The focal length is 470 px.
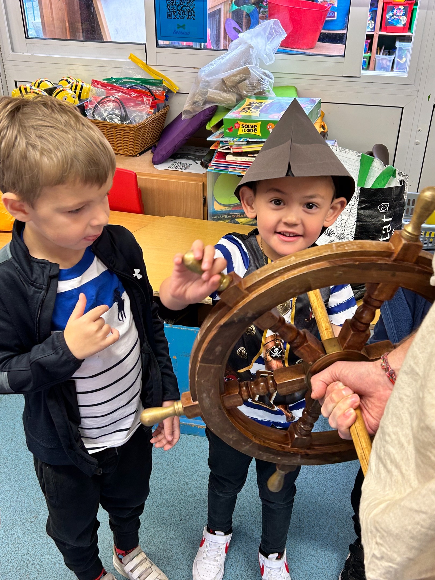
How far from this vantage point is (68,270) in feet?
3.14

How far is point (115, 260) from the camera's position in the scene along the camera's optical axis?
1024mm

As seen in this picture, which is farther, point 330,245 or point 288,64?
point 288,64

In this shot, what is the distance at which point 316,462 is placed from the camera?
878 mm

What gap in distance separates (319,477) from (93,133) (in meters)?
1.46

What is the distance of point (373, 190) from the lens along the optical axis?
161 centimetres

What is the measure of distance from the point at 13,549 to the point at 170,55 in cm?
227

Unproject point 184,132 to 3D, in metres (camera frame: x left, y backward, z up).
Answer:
(0.16, -2.25, 0.75)

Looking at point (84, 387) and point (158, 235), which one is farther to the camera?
point (158, 235)

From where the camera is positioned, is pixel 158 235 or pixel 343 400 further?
pixel 158 235

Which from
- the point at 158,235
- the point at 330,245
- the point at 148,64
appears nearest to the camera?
the point at 330,245

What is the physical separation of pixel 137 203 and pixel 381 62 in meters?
2.05

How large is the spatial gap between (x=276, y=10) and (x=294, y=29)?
0.38ft

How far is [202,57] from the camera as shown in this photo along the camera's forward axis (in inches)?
93.7

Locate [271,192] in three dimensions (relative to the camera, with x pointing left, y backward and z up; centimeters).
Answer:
(-10, -90, 19)

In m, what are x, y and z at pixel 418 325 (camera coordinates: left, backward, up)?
(-0.46, -1.08, -0.08)

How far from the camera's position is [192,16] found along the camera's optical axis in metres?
2.34

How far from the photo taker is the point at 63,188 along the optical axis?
2.75 ft

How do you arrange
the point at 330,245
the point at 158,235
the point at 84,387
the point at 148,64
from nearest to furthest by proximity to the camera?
the point at 330,245
the point at 84,387
the point at 158,235
the point at 148,64

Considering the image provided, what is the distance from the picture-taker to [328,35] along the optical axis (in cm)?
227

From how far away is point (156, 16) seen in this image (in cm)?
238

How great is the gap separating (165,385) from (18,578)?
83 centimetres

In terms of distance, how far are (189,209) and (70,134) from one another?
4.76 feet
